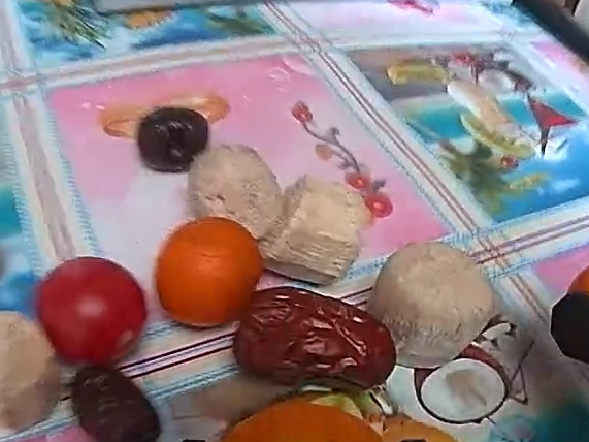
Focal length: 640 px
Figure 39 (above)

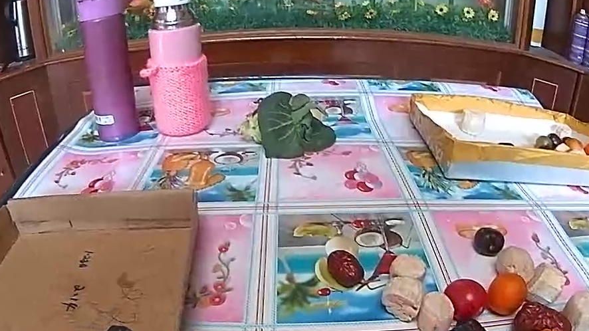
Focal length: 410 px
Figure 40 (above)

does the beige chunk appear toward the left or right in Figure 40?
right

